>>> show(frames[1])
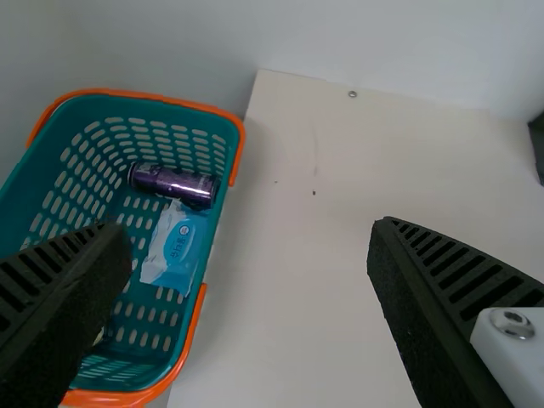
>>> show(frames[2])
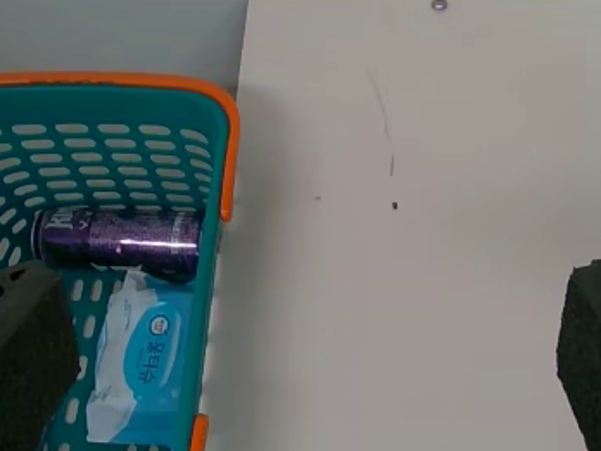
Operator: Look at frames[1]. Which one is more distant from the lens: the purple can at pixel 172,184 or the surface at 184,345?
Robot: the purple can at pixel 172,184
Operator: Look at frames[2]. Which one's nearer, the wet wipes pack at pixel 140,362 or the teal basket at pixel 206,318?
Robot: the teal basket
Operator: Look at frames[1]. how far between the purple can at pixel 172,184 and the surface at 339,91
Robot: 13.0 in
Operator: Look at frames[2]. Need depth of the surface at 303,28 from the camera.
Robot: 23.2 in
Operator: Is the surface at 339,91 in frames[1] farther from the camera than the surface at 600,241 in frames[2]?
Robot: yep
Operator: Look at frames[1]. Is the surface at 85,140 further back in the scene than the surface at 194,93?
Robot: nope
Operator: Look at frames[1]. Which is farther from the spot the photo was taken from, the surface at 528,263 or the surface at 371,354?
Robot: the surface at 528,263
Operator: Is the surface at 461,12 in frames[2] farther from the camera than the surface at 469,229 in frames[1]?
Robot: yep
